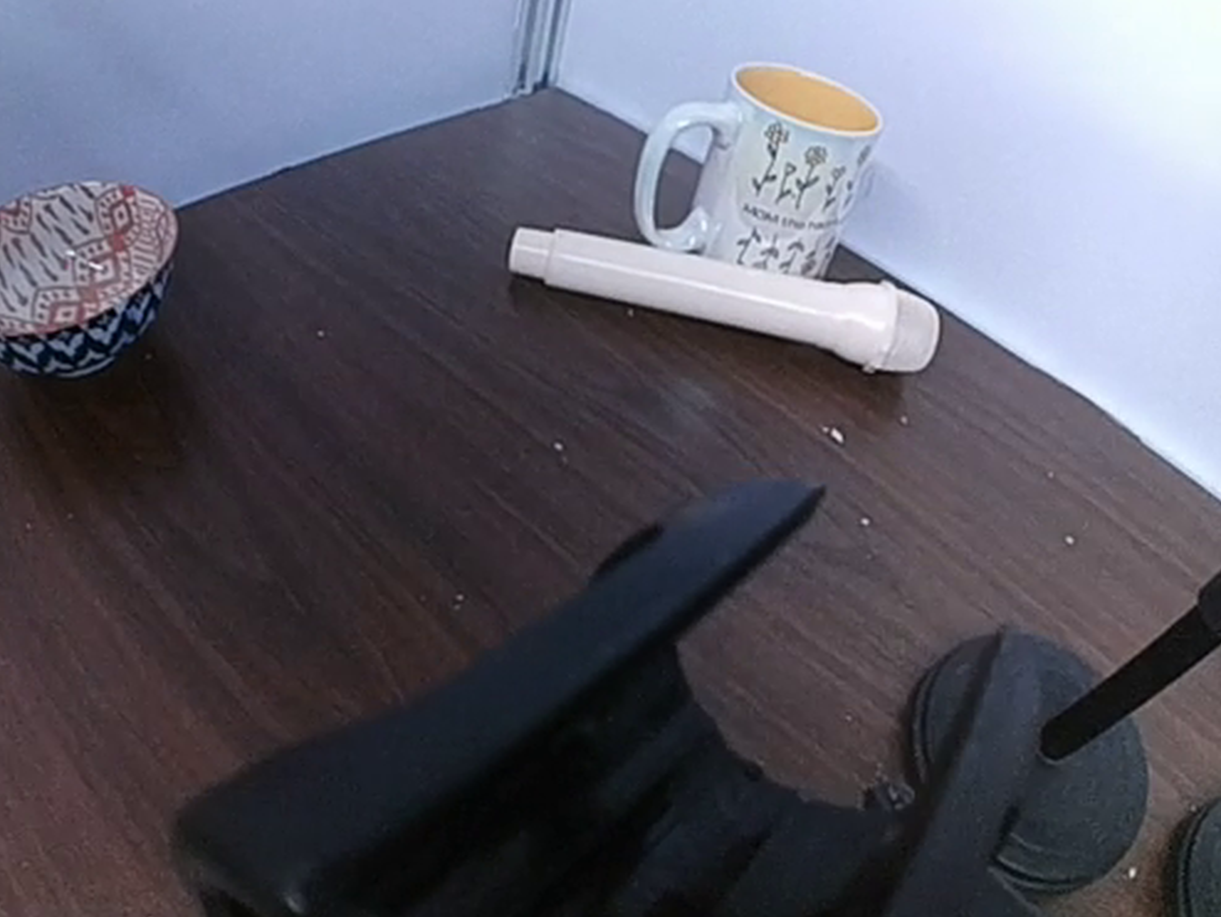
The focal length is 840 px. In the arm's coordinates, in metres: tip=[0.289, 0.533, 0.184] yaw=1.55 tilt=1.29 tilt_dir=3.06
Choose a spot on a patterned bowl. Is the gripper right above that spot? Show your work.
Patterned bowl: pixel (60, 270)
Where the gripper would land: (623, 831)
Error right in the picture ≈ -0.260 m
Error up in the picture ≈ 0.277 m
Picture right, in the arm's axes = (cos(yaw), sin(yaw)) = (cos(1.55), sin(1.55)) = (0.021, 1.000)
Picture up, in the arm's axes = (-sin(yaw), cos(yaw)) = (-1.000, 0.021)
Move = error right × picture right + error up × picture up = -0.260 × (0.021, 1.000) + 0.277 × (-1.000, 0.021) = (-0.282, -0.254) m
Target = tip + move = (0.289, 0.533) + (-0.282, -0.254) = (0.007, 0.279) m
Length of the move = √((-0.282)² + (-0.254)²) = 0.380 m
Lined up (within 0.02 m)? 0.380 ≥ 0.02, so no
